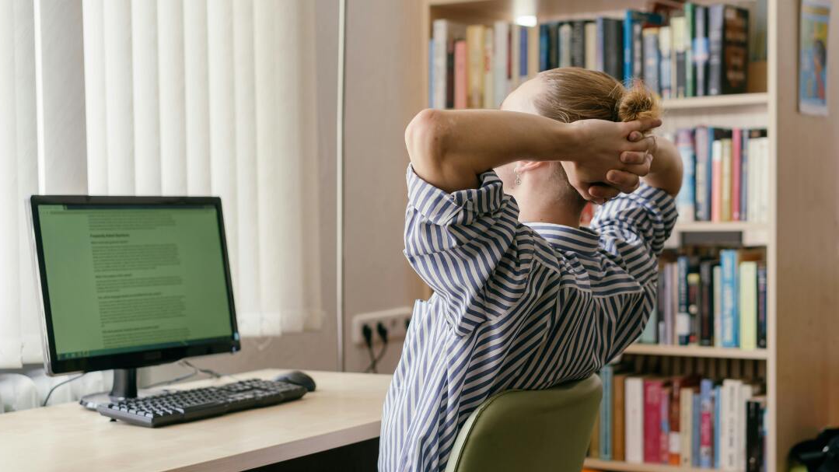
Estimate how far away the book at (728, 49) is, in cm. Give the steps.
Edges: (728, 5), (728, 94)
Physical span ≈ 23.7 cm
Span in the image = 94 - 5 = 89 px
Focal length ≈ 1020 px
Depth = focal length * physical span / span in the image = 1020 * 23.7 / 89 = 271.6 cm
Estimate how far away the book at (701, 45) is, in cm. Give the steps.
Edges: (701, 5), (700, 96)
Physical span ≈ 24.3 cm
Span in the image = sqrt((701 - 700)^2 + (96 - 5)^2) = 91 px
Depth = focal length * physical span / span in the image = 1020 * 24.3 / 91 = 272.4 cm
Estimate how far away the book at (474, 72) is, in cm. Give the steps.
Edges: (474, 25), (474, 108)
Physical span ≈ 24.8 cm
Span in the image = 108 - 25 = 83 px
Depth = focal length * physical span / span in the image = 1020 * 24.8 / 83 = 304.8 cm
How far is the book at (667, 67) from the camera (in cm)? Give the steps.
Edges: (665, 26), (667, 99)
Physical span ≈ 19.9 cm
Span in the image = sqrt((667 - 665)^2 + (99 - 26)^2) = 73 px
Depth = focal length * physical span / span in the image = 1020 * 19.9 / 73 = 278.1 cm
